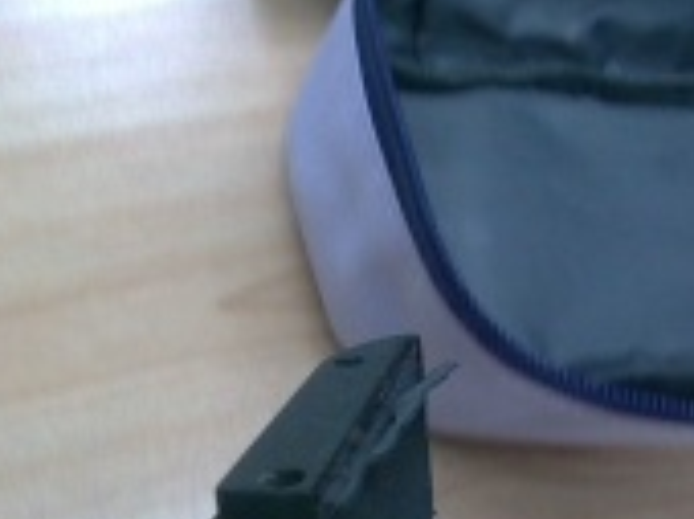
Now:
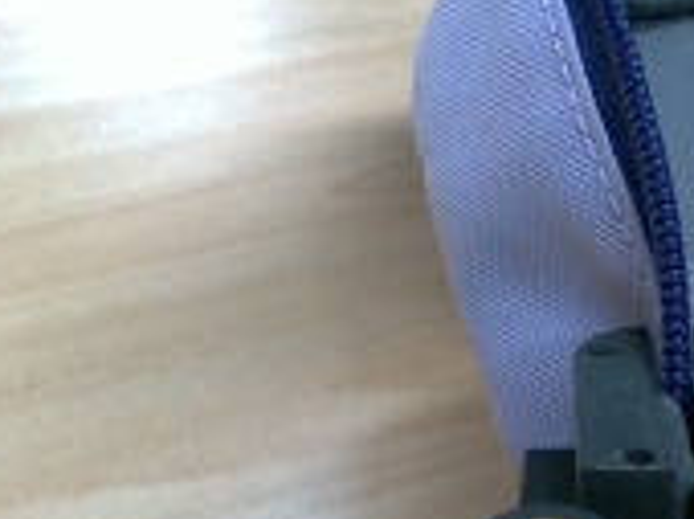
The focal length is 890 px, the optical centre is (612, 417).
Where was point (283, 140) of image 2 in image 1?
[159, 234]
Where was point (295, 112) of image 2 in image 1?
[180, 193]
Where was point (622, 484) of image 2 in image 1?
on the gripper
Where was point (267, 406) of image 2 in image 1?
out of view
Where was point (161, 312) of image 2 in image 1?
out of view
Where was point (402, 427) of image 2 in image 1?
out of view
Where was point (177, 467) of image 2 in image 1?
out of view
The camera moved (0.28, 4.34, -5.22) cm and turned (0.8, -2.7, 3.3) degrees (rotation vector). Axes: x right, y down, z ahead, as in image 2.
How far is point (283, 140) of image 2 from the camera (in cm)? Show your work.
In image 1: (159, 234)
Lens distortion: small
With the camera's turn undone = (159, 234) rotated by (-0.8, 2.7, -3.3) degrees = (203, 275)
Parallax in y = 275 - 140 = 135 px
Pixels from centre = 275 - 417 = -142 px
Depth = (focal length · move down - pixels from centre · move ahead) / parallax = (890 · 4.34 - (-142) · (-5.22)) / 135 = (3862.6 - 741.24) / 135 = 3121.36 / 135 = 23.1 cm
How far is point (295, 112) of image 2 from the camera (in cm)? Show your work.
In image 1: (180, 193)
Lens distortion: small
With the camera's turn undone = (180, 193) rotated by (-0.8, 2.7, -3.3) degrees = (221, 234)
Parallax in y = 234 - 112 = 122 px
Pixels from centre = 234 - 417 = -183 px
Depth = (focal length · move down - pixels from centre · move ahead) / parallax = (890 · 4.34 - (-183) · (-5.22)) / 122 = (3862.6 - 955.26) / 122 = 2907.34 / 122 = 23.8 cm
